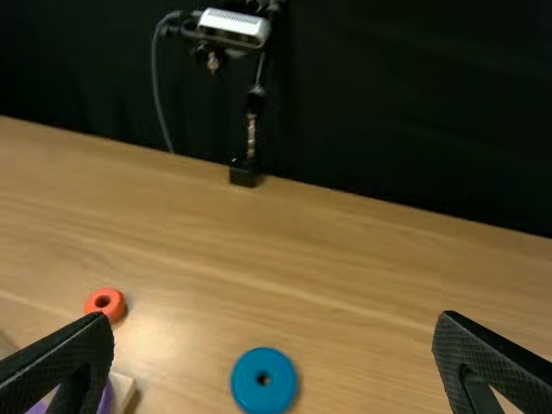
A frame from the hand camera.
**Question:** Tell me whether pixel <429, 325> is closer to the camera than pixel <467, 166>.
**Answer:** yes

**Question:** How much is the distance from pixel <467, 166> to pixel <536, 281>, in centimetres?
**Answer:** 22.7 centimetres

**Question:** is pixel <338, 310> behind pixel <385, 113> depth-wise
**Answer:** no

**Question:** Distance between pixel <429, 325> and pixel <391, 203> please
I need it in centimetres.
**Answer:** 23.0 centimetres

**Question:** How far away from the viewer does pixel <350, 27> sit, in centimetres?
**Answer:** 54.3 centimetres

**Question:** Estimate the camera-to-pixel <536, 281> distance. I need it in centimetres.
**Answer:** 47.5 centimetres

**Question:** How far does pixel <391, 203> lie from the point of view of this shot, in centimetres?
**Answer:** 58.3 centimetres

